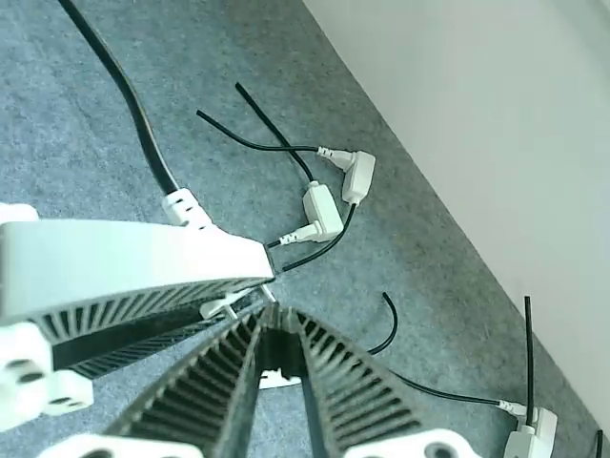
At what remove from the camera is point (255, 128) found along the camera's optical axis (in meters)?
0.427

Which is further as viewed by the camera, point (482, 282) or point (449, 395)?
point (482, 282)

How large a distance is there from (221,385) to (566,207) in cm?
38.8

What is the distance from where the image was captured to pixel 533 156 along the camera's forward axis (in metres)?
0.389

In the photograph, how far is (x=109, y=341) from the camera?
14.9 cm

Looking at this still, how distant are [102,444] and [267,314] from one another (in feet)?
0.187

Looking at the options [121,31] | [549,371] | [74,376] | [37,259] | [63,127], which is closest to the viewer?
[37,259]

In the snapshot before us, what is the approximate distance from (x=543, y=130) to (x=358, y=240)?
190 millimetres

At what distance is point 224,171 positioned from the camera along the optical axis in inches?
15.63

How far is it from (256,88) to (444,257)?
10.51 inches

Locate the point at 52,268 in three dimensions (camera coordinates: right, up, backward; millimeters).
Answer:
(-57, -8, -93)

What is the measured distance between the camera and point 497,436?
0.417 meters

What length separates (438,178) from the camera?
482 millimetres

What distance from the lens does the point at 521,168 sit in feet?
1.322

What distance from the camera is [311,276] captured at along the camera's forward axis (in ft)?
1.298

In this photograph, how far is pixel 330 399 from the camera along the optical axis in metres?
0.090

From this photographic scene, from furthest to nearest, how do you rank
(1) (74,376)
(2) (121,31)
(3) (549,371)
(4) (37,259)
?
(3) (549,371), (2) (121,31), (1) (74,376), (4) (37,259)

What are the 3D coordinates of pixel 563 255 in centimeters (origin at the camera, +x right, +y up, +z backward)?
(23.6, -2.4, -41.2)

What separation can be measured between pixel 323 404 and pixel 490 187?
0.399 metres

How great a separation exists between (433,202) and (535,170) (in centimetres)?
11.6

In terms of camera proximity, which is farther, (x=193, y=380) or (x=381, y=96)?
(x=381, y=96)

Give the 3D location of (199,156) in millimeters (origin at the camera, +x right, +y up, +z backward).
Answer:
(-106, 67, -392)

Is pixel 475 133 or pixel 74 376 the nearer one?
pixel 74 376
